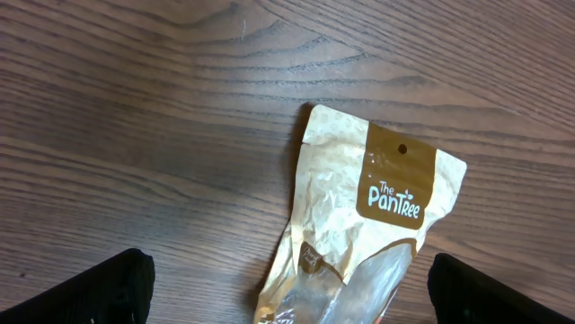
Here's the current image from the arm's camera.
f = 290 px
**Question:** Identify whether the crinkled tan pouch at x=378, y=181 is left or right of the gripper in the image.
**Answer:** right

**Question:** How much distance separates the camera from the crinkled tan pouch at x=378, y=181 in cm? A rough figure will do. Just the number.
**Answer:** 20

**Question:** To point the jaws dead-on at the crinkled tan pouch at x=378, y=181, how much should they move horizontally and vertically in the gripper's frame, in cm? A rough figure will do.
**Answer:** right: 6, then down: 3

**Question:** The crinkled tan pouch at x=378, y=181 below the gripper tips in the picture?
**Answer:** no

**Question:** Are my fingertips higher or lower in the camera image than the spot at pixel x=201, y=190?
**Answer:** lower

